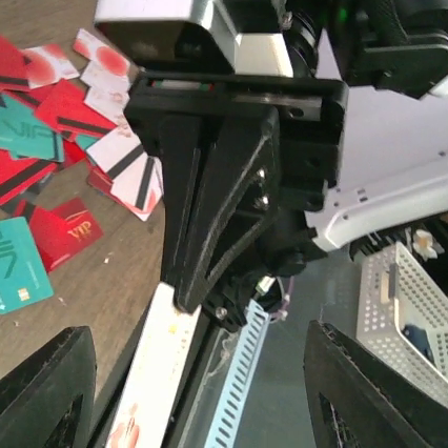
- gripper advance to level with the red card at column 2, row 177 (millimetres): 318
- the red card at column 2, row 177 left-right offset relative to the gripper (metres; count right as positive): -0.200
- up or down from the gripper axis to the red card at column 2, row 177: down
